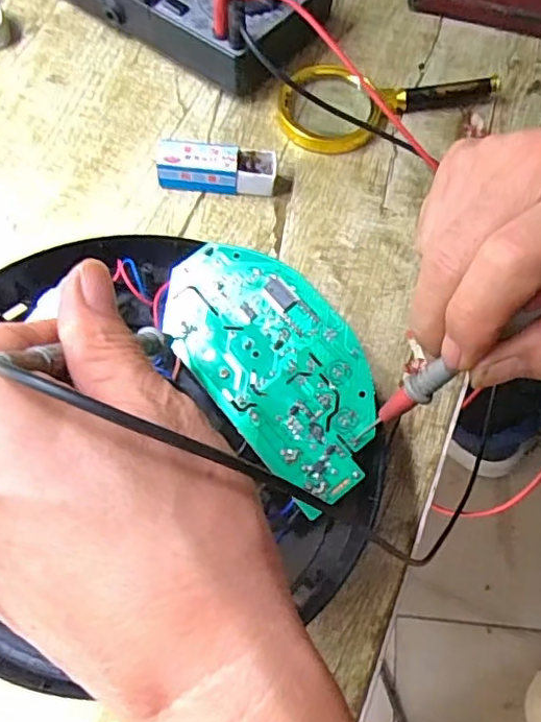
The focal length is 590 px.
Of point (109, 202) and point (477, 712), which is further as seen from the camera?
point (477, 712)

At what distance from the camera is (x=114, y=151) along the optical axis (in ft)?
1.294

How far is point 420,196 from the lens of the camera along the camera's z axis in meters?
0.390

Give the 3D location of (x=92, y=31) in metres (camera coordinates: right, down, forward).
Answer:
(-0.128, -0.236, 0.439)

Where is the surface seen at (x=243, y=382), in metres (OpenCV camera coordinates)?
(-0.013, 0.011, 0.291)

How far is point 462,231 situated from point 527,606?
0.684m

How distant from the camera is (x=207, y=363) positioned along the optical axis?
296mm

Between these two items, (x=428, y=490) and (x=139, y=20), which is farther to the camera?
(x=139, y=20)

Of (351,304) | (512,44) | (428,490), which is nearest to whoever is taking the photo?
(428,490)

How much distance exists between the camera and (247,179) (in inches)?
14.73

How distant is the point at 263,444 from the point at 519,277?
139 millimetres

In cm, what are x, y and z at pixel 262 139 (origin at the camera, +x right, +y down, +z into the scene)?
(-0.5, -14.8, 40.5)

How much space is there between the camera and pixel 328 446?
27.3 centimetres

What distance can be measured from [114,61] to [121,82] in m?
0.022

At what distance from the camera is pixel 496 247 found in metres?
0.193

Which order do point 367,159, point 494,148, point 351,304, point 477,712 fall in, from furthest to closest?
1. point 477,712
2. point 367,159
3. point 351,304
4. point 494,148

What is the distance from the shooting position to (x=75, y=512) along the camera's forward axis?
0.137 meters

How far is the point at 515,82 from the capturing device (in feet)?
1.437

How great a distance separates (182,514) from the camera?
0.141 metres

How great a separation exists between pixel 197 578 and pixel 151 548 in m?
0.013

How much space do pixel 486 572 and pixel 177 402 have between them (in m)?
0.705

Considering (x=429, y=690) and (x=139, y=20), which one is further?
(x=429, y=690)

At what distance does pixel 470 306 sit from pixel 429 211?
0.203ft
